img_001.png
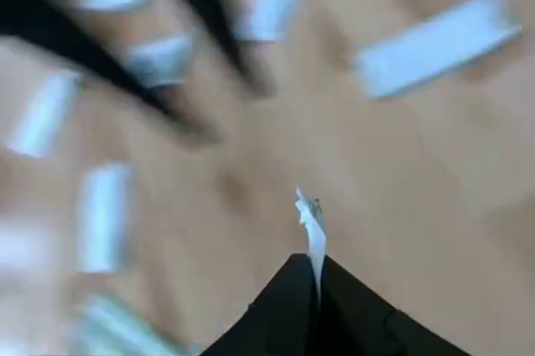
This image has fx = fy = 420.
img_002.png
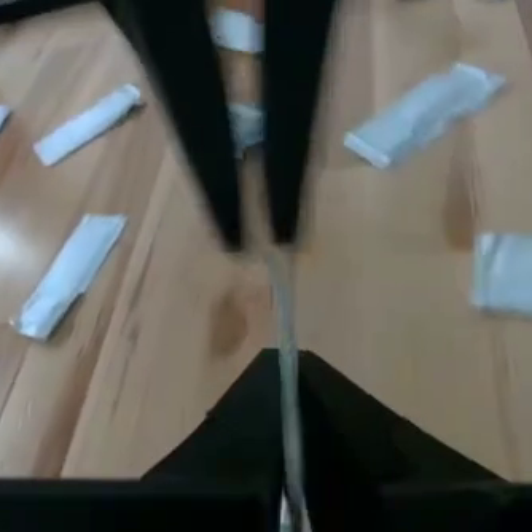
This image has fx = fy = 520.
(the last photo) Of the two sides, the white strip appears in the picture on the left.
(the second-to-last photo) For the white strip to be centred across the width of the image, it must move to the left.
